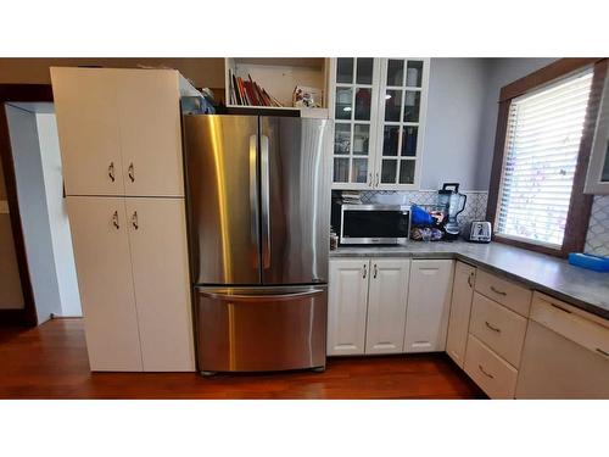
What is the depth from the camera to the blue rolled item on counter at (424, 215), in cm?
219.9
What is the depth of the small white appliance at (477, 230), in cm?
214.5
